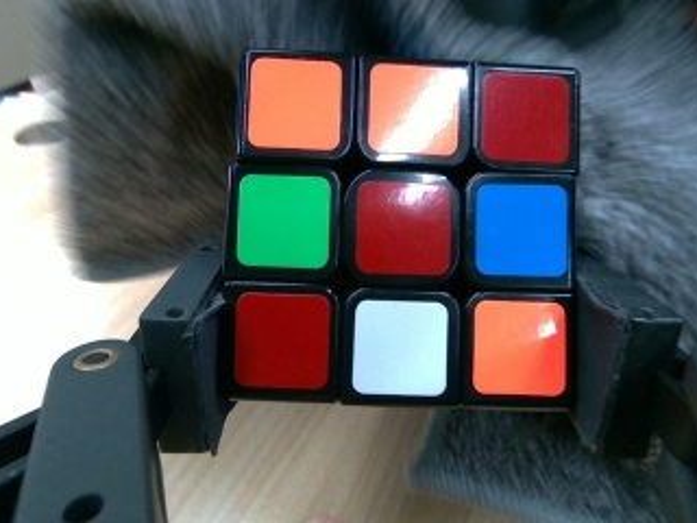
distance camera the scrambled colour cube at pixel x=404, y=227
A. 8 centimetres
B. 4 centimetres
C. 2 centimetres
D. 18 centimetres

A

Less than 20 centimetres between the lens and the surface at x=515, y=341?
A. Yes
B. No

A

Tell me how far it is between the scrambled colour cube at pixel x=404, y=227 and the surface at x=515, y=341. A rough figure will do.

3 centimetres

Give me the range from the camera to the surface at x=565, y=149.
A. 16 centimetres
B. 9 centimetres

B

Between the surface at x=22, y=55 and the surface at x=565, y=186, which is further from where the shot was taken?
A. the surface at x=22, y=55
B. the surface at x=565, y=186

A

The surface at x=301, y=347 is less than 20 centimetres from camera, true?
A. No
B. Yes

B

